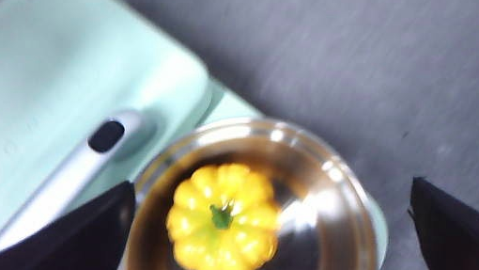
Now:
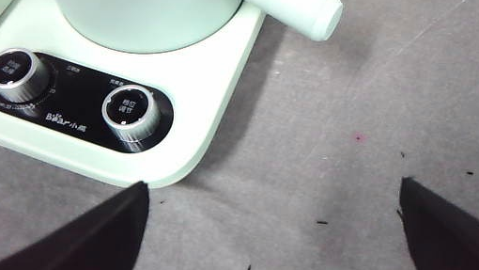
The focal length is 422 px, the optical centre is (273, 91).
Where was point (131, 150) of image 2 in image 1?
out of view
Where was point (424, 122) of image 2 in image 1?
out of view
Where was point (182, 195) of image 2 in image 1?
out of view
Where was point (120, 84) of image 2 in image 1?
out of view
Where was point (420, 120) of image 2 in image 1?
out of view
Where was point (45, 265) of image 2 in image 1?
on the gripper
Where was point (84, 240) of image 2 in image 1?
on the gripper
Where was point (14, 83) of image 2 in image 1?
out of view
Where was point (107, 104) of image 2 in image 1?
out of view
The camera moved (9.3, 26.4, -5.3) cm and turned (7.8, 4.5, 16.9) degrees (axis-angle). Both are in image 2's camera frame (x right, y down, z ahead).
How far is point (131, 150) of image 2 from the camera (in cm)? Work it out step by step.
In image 1: out of view, so can't triangulate
Estimated depth ≈ 27.8 cm
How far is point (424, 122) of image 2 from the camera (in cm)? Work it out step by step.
In image 1: out of view, so can't triangulate
Estimated depth ≈ 35.9 cm
